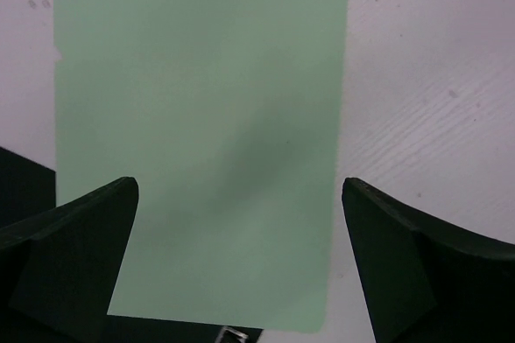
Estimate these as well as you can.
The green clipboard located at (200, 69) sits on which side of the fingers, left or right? left
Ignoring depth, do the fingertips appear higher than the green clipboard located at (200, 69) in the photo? no
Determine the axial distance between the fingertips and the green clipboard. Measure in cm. approx. 12.6 cm
